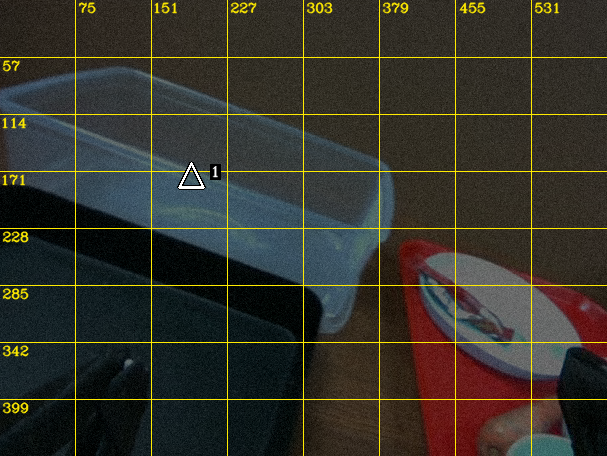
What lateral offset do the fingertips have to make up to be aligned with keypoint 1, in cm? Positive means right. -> -11.5
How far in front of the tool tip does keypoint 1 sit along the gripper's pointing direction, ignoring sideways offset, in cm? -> 22.1
